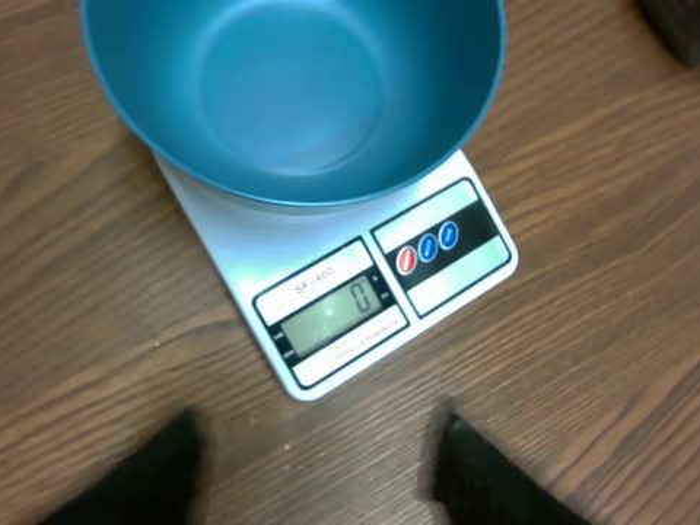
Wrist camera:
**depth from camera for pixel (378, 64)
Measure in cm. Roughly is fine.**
25 centimeters from the camera.

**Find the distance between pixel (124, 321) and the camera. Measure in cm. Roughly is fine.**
24 centimeters or so.

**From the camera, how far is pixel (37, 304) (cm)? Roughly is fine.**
I'd say 24 centimeters.

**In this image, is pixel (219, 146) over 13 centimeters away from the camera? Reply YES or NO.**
YES

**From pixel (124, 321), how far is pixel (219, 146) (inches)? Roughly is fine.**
Looks like 4 inches.

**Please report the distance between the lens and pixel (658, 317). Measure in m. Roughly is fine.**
0.30 meters.

